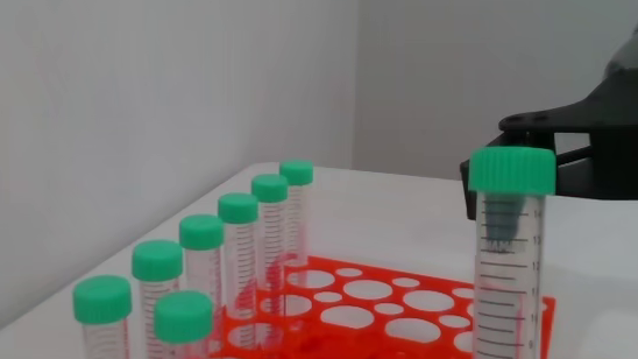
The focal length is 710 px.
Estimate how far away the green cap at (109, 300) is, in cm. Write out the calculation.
Actual size: about 2.0 cm
Endpoints: (73, 300), (130, 300)
Size in the image = 130 - 73 = 57 px
Depth = focal length * actual size / size in the image = 710 * 2.0 / 57 = 24.9 cm
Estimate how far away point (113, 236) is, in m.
0.581
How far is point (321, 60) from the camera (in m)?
1.013
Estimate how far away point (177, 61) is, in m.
0.650
